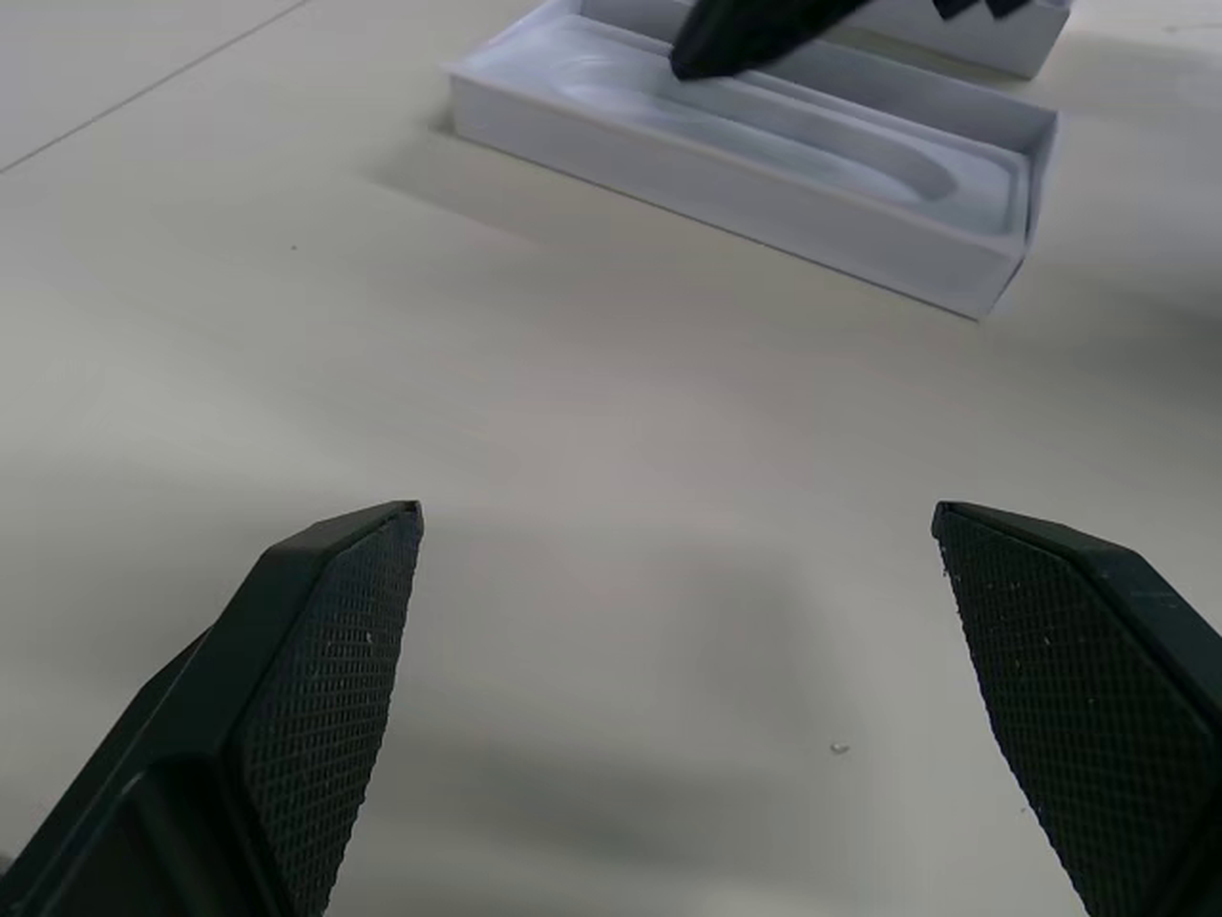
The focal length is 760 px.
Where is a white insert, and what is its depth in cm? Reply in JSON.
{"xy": [764, 165], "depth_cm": 20.8}
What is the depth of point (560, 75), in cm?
25.1
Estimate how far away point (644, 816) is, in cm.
10.5
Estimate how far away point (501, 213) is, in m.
0.216
